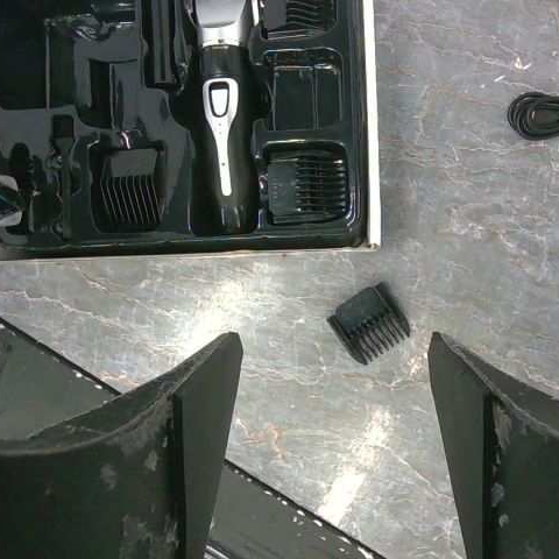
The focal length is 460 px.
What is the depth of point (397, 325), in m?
0.34
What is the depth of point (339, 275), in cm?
34.5
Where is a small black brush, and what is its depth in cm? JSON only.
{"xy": [64, 139], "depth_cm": 30.5}
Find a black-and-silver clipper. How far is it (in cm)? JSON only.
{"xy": [224, 22], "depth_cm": 30.1}
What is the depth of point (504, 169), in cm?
33.5
